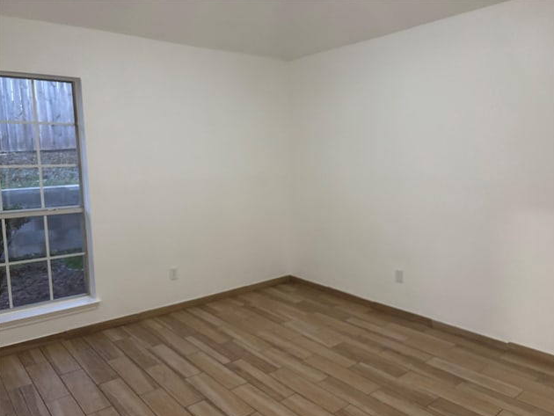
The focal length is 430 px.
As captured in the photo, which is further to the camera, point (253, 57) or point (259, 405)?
point (253, 57)

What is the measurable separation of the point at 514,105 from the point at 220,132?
98.4 inches

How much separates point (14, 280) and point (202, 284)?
1569mm

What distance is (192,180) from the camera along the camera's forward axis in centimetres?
400

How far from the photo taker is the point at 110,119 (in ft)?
11.4

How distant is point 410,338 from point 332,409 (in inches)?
45.4

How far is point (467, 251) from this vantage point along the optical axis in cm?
324

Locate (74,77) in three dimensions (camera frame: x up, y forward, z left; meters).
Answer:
(1.01, 3.32, 1.57)

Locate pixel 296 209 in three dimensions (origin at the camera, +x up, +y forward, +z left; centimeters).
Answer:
(-2, 471, -22)

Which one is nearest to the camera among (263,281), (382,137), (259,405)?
(259,405)

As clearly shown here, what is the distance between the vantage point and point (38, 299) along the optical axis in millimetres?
3398

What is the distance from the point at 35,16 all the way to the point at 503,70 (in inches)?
129

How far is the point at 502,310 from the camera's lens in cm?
309

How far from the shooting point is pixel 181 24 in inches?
133

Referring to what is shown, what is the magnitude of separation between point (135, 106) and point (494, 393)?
10.9 ft

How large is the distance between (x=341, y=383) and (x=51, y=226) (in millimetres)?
2502

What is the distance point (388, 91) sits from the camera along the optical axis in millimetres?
3651

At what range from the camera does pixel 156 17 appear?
323 cm

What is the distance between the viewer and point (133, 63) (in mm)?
3569

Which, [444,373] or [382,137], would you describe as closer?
[444,373]

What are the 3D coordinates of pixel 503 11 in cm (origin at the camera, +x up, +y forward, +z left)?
(132, 289, -153)

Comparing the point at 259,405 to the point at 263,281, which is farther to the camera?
the point at 263,281

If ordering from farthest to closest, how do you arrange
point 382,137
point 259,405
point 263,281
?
point 263,281 > point 382,137 > point 259,405
